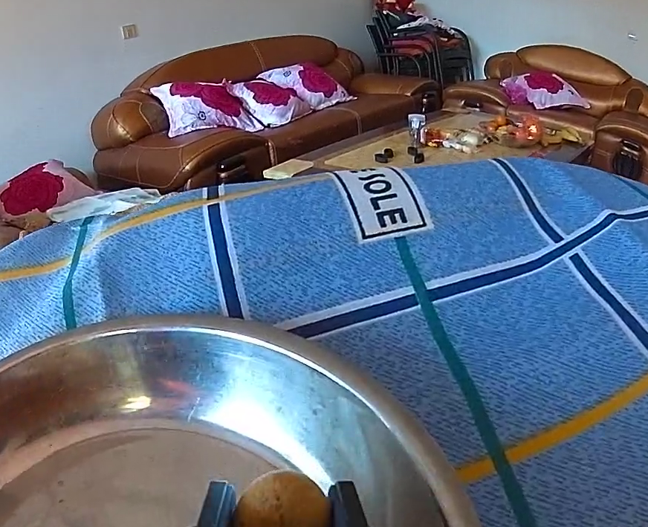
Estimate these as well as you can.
I want to know how far the small yellow-brown fruit at [282, 525] is from the camera. Reply in plain English. Answer: Around 9.4 cm.
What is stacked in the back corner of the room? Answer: Chairs
camera distance: the surface at [7, 349] less than the surface at [100, 161]? Answer yes or no. Answer: yes
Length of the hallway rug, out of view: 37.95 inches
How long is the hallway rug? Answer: 37.95 inches
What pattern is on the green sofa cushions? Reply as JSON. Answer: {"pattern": "large pink-red flowers", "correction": "the cushions are white and pink-red, not green"}
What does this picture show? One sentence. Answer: A gripper holds a round, yellow-brown object over a shiny metal basin on a blue patterned cloth, with brown sofas and a low table in the background.
